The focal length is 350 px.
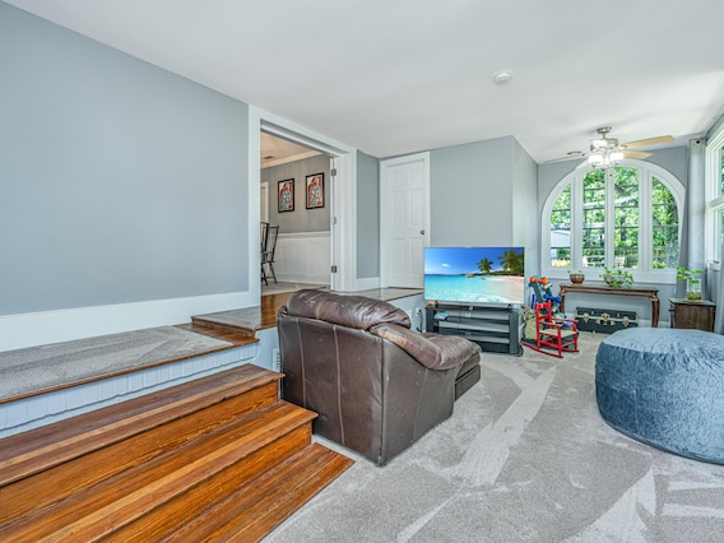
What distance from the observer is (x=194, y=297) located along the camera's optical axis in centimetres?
311

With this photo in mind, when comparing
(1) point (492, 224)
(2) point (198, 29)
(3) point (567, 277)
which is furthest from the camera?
(3) point (567, 277)

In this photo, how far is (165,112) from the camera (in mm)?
2885

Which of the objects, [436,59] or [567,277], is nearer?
[436,59]

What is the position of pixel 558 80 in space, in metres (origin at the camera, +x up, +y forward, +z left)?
(1.61, 2.84, -1.67)

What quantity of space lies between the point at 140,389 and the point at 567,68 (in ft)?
12.1

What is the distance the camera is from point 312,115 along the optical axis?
3.68 meters

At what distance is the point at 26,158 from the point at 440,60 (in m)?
2.85

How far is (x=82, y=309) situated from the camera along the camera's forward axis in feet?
8.21

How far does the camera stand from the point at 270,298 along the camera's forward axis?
4145 mm

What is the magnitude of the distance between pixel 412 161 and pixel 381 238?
1222mm

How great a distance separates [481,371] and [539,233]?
342 centimetres

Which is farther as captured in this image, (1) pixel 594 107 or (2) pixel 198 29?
(1) pixel 594 107

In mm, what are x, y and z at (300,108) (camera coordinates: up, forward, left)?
(1639, 3526, 613)

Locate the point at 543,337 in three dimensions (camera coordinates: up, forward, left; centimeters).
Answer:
(-79, 405, -219)

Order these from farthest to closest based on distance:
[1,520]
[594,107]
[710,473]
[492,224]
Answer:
[492,224]
[594,107]
[710,473]
[1,520]

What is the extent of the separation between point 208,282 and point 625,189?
5735 mm

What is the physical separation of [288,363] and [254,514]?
34.0 inches

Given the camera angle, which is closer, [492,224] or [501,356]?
[501,356]

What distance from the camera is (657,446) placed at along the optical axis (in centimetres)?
187

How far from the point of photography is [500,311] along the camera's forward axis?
3.76 meters

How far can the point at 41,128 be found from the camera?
2321 millimetres

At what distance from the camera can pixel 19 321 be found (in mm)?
2264
